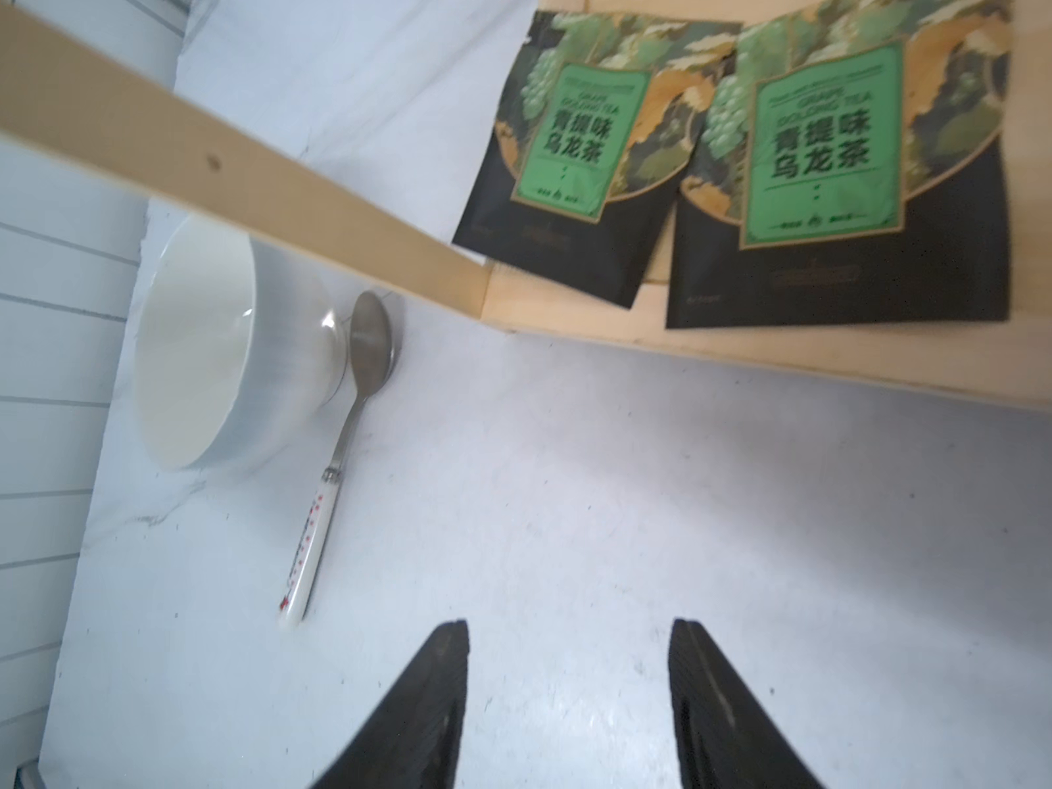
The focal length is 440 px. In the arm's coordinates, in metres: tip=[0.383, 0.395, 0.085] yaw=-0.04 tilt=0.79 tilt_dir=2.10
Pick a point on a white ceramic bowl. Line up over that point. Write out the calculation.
White ceramic bowl: pixel (206, 342)
Where the gripper would land: (663, 583)
Error right in the picture: about -0.232 m
Error up in the picture: about 0.099 m
Picture right, in the arm's axes = (cos(yaw), sin(yaw)) = (cos(-0.04), sin(-0.04)) = (0.999, -0.040)
Picture up, in the arm's axes = (-sin(yaw), cos(yaw)) = (0.040, 0.999)
Move = error right * picture right + error up * picture up = -0.232 * (0.999, -0.040) + 0.099 * (0.040, 0.999) = (-0.228, 0.108) m
Goal = tip + move = (0.383, 0.395) + (-0.228, 0.108) = (0.155, 0.503) m
Length of the move = sqrt((-0.228)^2 + 0.108^2) = 0.252 m
Lined up to begin with (within 0.02 m)? 0.252 >= 0.02, so no
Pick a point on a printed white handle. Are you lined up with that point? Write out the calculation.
Printed white handle: pixel (310, 551)
Where the gripper would land: (663, 583)
Error right in the picture: about -0.189 m
Error up in the picture: about -0.004 m
Picture right, in the arm's axes = (cos(yaw), sin(yaw)) = (cos(-0.04), sin(-0.04)) = (0.999, -0.040)
Picture up, in the arm's axes = (-sin(yaw), cos(yaw)) = (0.040, 0.999)
Move = error right * picture right + error up * picture up = -0.189 * (0.999, -0.040) + (-0.004) * (0.040, 0.999) = (-0.189, 0.004) m
Goal = tip + move = (0.383, 0.395) + (-0.189, 0.004) = (0.194, 0.399) m
Length of the move = sqrt((-0.189)^2 + 0.004^2) = 0.189 m
Lined up (within 0.02 m)? 0.189 >= 0.02, so no
